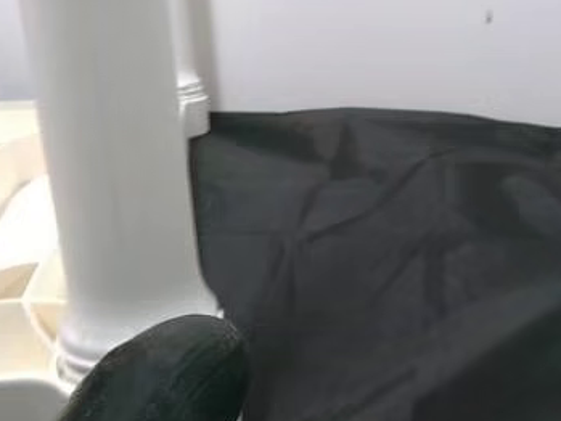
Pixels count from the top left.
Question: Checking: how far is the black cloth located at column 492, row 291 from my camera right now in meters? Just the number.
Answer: 0.285

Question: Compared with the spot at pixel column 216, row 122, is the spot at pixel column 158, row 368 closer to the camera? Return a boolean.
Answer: true

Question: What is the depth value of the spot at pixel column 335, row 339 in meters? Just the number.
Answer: 0.246

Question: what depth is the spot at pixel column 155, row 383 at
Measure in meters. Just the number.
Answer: 0.074

